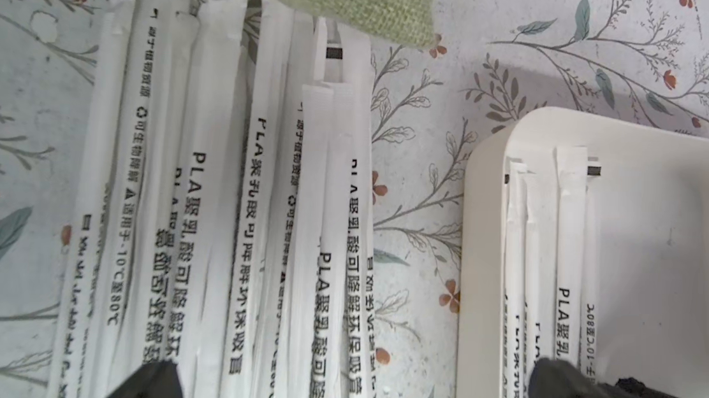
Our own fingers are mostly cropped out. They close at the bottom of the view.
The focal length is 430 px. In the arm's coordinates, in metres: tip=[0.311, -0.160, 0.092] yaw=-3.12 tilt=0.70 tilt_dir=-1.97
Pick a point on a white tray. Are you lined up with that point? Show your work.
White tray: pixel (700, 319)
Going straight down, the gripper lands at: (304, 312)
Error right in the picture ≈ 0.226 m
Error up in the picture ≈ -0.021 m
Picture right, in the arm's axes = (cos(yaw), sin(yaw)) = (cos(-3.12), sin(-3.12)) = (-1.000, -0.022)
Picture up, in the arm's axes = (-sin(yaw), cos(yaw)) = (0.022, -1.000)
Move = error right × picture right + error up × picture up = 0.226 × (-1.000, -0.022) + (-0.021) × (0.022, -1.000) = (-0.226, 0.016) m
Target = tip + move = (0.311, -0.160) + (-0.226, 0.016) = (0.085, -0.144) m
Length of the move = √((-0.226)² + 0.016²) = 0.227 m
Lined up (within 0.02 m)? 0.227 ≥ 0.02, so no
